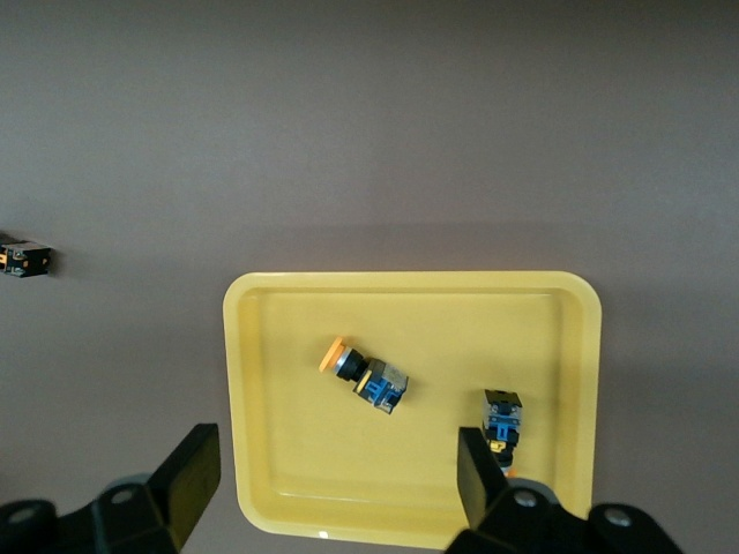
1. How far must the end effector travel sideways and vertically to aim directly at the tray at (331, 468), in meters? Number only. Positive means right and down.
(-0.028, 0.165)
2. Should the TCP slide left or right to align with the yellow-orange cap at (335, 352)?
left
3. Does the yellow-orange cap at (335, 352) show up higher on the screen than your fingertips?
yes
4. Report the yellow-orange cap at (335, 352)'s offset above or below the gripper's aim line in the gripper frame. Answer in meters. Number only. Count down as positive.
0.034
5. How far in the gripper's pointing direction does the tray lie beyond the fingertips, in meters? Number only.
0.272
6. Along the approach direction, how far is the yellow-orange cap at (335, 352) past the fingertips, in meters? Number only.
0.236
